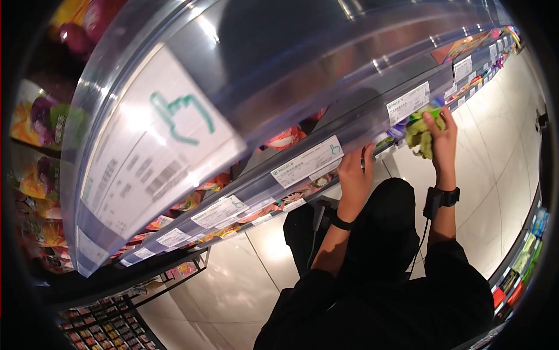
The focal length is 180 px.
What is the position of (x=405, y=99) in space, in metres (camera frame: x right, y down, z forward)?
(0.173, -0.097, 0.198)

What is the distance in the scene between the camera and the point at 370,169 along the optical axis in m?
0.33

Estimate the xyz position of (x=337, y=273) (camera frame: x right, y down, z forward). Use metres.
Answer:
(0.140, 0.272, 0.390)

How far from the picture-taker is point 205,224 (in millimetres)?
278

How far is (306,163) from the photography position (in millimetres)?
236

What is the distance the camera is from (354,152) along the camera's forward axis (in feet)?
1.03

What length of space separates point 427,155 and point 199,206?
42.9 cm

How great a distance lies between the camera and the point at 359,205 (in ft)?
1.14

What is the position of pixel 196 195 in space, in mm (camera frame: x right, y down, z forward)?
(-132, 42, 247)

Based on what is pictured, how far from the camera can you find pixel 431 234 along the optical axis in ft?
1.02

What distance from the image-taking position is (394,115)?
21.3 centimetres

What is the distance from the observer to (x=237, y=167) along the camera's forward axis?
0.24 m

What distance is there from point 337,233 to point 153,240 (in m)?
0.42

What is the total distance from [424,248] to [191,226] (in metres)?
0.56

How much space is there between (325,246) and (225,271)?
0.85 m

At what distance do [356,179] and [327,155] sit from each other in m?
0.12

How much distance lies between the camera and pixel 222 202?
25.2cm
